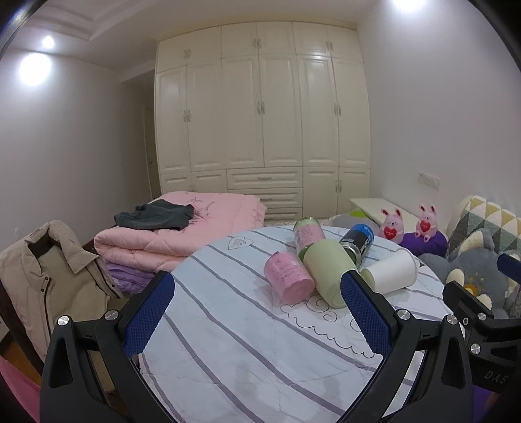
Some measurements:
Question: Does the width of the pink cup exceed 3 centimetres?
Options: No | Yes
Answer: Yes

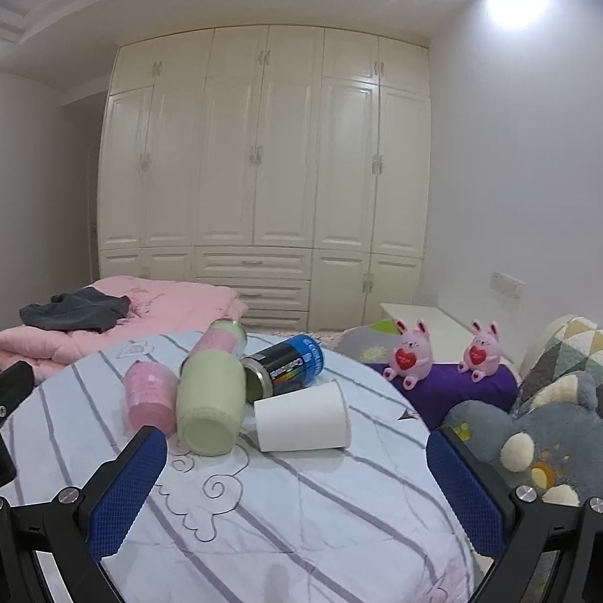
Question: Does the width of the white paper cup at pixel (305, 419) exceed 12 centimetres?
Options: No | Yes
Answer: No

